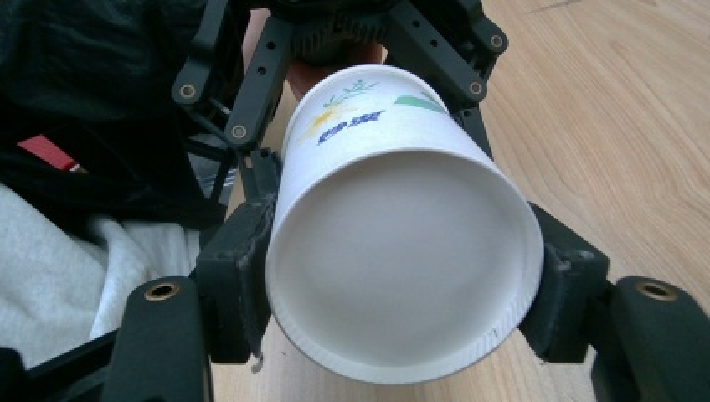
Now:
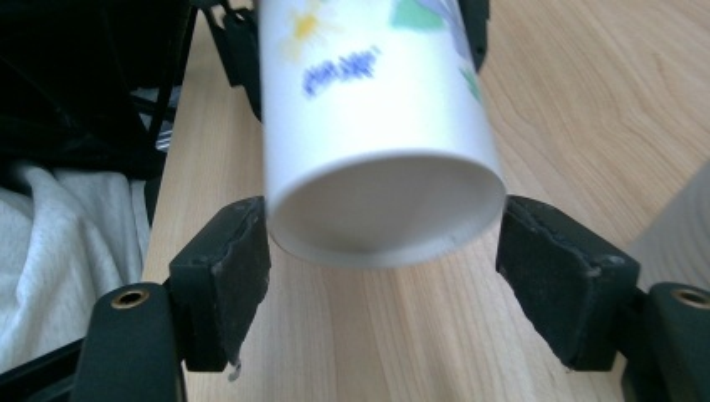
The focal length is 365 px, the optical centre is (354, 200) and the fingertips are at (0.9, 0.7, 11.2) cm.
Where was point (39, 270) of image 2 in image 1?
[113, 316]
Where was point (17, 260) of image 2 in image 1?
[88, 301]
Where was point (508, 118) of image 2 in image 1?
[554, 188]
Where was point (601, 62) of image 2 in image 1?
[653, 131]
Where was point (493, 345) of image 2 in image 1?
out of view
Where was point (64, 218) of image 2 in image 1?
[134, 269]
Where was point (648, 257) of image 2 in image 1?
out of view
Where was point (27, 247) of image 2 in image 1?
[100, 291]
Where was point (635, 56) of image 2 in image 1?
[690, 124]
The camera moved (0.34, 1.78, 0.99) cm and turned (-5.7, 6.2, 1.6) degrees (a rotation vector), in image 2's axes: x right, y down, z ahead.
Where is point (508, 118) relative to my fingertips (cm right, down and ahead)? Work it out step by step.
Same point in image 1: (554, 188)
Lens distortion: small
Without the rotation = (554, 188) rotated by (5.7, -6.2, -1.6) degrees = (506, 148)
Parallax in y = 148 − 118 = 30 px
Pixels from centre = 148 − 200 = -52 px
Depth = (focal length × move down − pixels from centre × move ahead) ÷ parallax = (365 × 1.78 − (-52) × 0.99) ÷ 30 = (649.7 − (-51.48)) ÷ 30 = 701.18 ÷ 30 = 23.4 cm
Right of the camera = (x − centre x) × depth ÷ focal length = (508 − 354) × 23.4 ÷ 365 = 9.9 cm
Down from the camera = (y − centre y) × depth ÷ focal length = (118 − 200) × 23.4 ÷ 365 = -5.3 cm
Offset = (right, down, depth) − fingertips = (9.9, -5.3, 23.4) − (0.9, 0.7, 11.2) = (9.0, -6.0, 12.2) cm
Would the fingertips close on that exact spot? no
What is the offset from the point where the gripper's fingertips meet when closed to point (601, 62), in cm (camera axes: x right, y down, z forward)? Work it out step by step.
Same point in image 1: (653, 131)
Lens distortion: small
Without the rotation = (653, 131) rotated by (5.7, -6.2, -1.6) degrees = (596, 92)
Parallax in y = 92 − 62 = 30 px
Pixels from centre = 92 − 200 = -108 px
Depth = (focal length × move down − pixels from centre × move ahead) ÷ parallax = (365 × 1.78 − (-108) × 0.99) ÷ 30 = (649.7 − (-106.92)) ÷ 30 = 756.62 ÷ 30 = 25.2 cm
Right of the camera ≈ 17.3 cm
Down from the camera ≈ -9.6 cm
Offset = (right, down, depth) − fingertips = (17.3, -9.6, 25.2) − (0.9, 0.7, 11.2) = (16.4, -10.3, 14.0) cm
Would the fingertips close on that exact spot? no
